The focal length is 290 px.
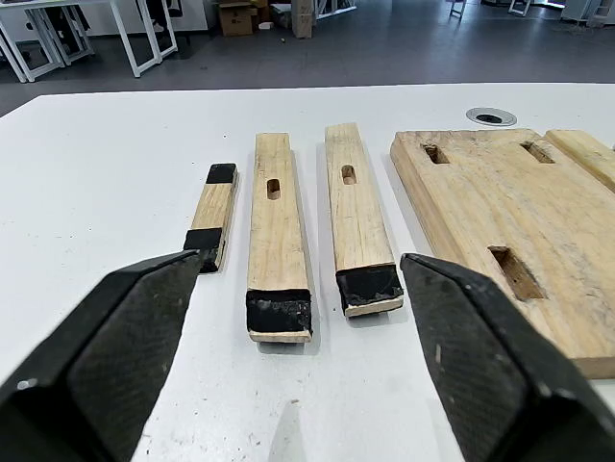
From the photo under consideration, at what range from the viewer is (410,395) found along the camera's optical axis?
14.2cm

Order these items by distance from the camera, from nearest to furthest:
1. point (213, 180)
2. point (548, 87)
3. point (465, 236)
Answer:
point (465, 236), point (213, 180), point (548, 87)

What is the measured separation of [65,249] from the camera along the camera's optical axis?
22.2cm

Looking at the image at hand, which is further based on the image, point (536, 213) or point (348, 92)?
point (348, 92)

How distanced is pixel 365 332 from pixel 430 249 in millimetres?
86

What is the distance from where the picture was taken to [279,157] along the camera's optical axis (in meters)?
0.27

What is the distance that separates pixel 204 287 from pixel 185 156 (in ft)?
0.63

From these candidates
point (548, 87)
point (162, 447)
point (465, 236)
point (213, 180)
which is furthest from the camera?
point (548, 87)

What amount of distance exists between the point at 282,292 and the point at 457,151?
209mm

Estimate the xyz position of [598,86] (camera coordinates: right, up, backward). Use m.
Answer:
(0.442, 0.245, -0.435)

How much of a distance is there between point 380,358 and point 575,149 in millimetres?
283

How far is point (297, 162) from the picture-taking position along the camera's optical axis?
1.001ft

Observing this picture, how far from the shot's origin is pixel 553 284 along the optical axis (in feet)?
0.51

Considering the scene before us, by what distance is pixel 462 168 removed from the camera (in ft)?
0.79

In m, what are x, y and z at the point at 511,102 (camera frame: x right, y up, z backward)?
(0.277, 0.197, -0.398)

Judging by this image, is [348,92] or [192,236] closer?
[192,236]

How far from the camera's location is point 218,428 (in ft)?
0.44

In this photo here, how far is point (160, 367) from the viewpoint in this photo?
0.244 feet

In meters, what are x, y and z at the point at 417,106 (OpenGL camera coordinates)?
(0.148, 0.191, -0.398)

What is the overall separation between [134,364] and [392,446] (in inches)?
4.59

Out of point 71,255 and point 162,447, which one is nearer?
point 162,447

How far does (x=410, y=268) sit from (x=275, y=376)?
0.10 meters

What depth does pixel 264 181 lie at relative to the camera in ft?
0.79
